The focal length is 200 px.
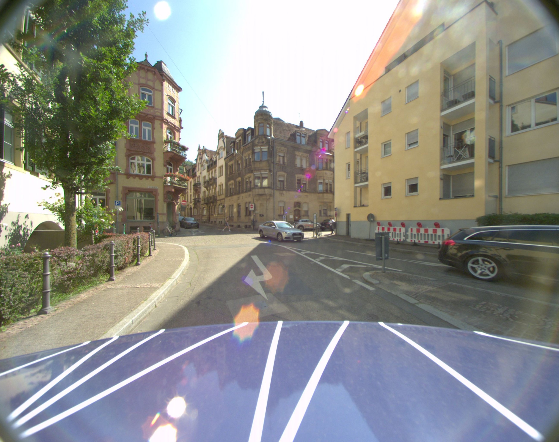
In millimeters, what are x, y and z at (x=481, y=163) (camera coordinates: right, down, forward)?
(8996, -2689, 8801)

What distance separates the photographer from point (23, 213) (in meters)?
6.48

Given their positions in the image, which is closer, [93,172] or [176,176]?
[93,172]

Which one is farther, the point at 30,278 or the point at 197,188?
the point at 197,188

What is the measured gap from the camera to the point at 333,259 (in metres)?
8.36

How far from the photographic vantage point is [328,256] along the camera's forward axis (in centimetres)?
884

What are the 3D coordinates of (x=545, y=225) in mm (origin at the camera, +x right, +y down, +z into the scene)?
(9174, 84, 6799)

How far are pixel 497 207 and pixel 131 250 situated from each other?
15242 mm

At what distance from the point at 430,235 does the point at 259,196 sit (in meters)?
18.4

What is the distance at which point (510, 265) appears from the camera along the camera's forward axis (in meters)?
4.55

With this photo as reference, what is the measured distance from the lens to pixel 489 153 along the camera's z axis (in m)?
9.27

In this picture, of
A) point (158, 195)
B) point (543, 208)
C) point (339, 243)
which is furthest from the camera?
point (158, 195)

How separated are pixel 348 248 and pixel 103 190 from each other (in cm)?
1137

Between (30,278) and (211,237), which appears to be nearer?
(30,278)

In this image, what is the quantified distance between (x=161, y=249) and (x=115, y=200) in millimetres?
12393

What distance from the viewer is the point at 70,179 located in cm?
538

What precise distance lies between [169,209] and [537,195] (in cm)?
2652

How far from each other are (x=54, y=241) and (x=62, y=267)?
595cm

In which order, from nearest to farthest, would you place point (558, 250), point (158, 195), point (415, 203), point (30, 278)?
point (30, 278), point (558, 250), point (415, 203), point (158, 195)

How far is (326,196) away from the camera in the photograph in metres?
29.3

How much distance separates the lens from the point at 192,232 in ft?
73.2

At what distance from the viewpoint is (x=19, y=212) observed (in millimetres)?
6313

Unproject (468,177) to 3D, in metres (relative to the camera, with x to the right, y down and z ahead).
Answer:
(9.86, -2.42, 10.28)
